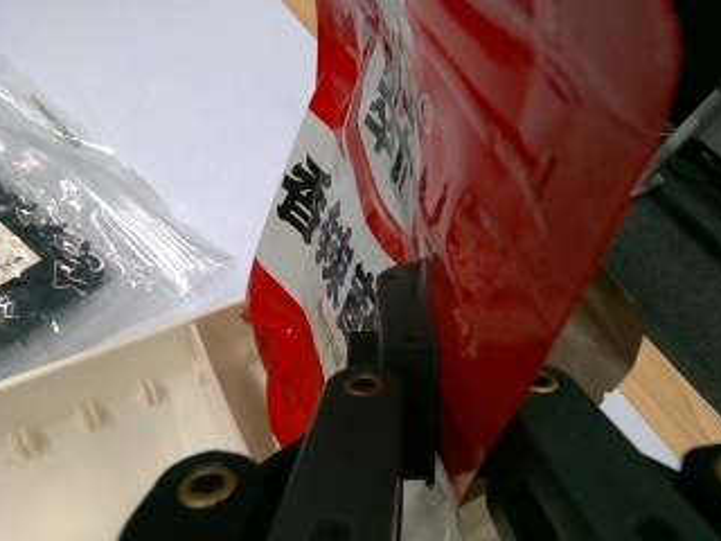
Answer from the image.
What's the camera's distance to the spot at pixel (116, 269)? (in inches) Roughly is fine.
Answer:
10 inches
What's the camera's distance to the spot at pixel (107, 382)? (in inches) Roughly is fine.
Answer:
8 inches
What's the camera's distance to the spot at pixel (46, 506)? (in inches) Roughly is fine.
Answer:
8 inches
